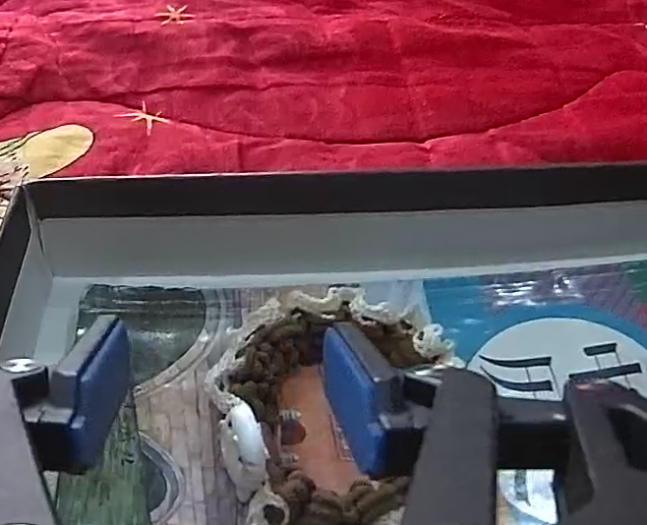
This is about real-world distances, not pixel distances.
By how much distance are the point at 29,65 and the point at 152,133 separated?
0.083m

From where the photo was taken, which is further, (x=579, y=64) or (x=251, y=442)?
(x=579, y=64)

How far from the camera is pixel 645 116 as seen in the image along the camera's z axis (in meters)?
0.324

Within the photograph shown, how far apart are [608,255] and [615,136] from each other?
0.293 ft

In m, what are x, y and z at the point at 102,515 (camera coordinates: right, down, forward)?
(-0.052, 0.064, 0.168)

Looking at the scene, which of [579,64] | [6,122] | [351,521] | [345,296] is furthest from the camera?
[579,64]

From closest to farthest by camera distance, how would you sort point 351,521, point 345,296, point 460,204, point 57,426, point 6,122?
point 57,426, point 351,521, point 345,296, point 460,204, point 6,122

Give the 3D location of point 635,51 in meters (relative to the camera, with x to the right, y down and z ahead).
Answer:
(0.179, -0.112, 0.374)

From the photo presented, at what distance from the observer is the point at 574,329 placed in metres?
0.221

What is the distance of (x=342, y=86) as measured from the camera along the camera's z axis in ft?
1.074

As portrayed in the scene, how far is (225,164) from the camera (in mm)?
282

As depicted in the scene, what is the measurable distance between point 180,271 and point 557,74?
22.8cm

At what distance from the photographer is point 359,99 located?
32.1 centimetres

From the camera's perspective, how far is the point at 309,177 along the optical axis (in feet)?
0.724

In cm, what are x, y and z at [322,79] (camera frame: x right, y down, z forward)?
(0.0, -8.4, 33.1)

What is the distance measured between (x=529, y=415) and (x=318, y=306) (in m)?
0.105

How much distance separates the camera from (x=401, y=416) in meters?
0.102

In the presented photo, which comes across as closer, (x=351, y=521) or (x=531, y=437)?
(x=531, y=437)

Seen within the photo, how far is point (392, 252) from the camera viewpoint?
231 millimetres

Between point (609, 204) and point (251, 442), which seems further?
point (609, 204)

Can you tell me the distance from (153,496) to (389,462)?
3.71 inches

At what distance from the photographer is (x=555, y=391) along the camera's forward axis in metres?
0.206
